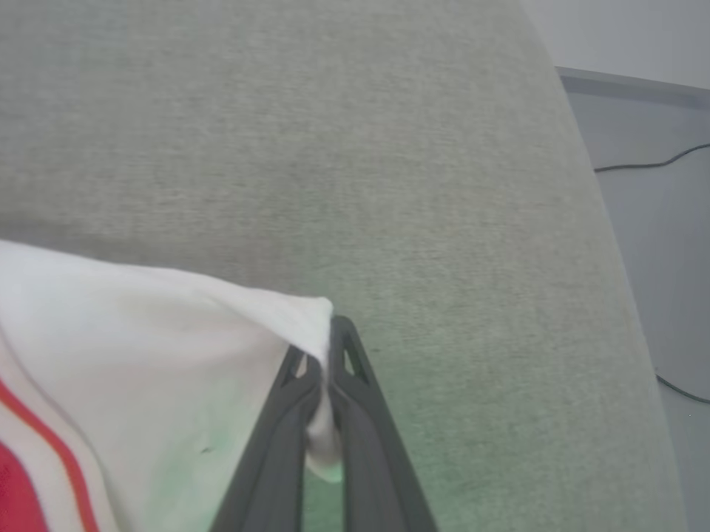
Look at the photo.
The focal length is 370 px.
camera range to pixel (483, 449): 5.3 inches
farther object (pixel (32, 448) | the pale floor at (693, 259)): the pale floor at (693, 259)
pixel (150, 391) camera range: 4.0 inches
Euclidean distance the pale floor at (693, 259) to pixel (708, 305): 3.6 inches
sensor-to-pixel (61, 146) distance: 4.6 inches
